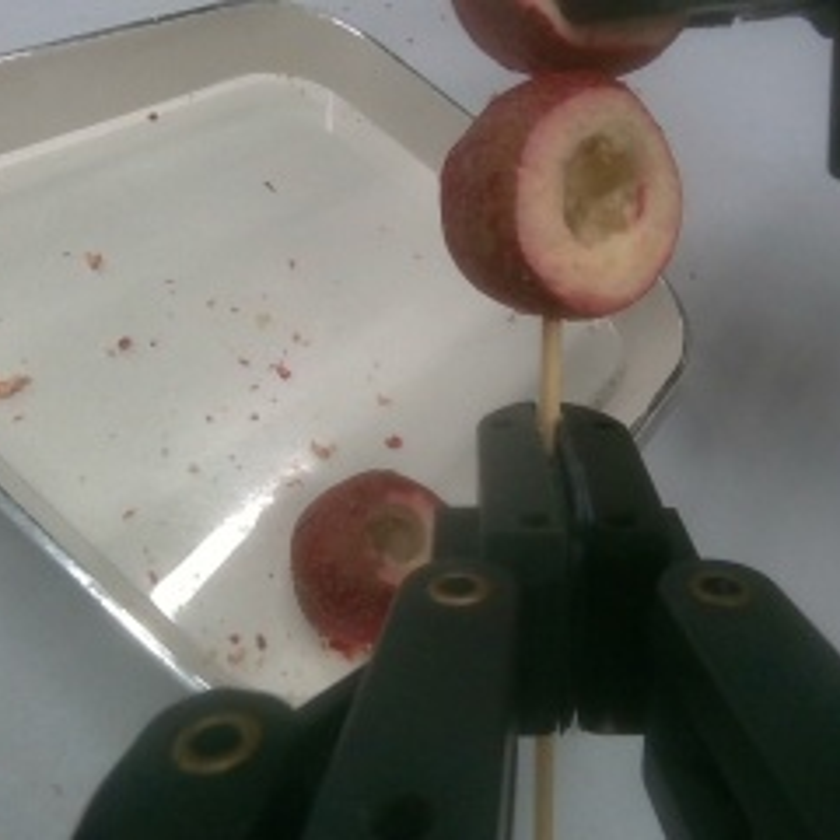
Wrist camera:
**Before I pick it up, is the fruit at 561,201 wider than 0.07 metres?
1: Yes
2: No**
2

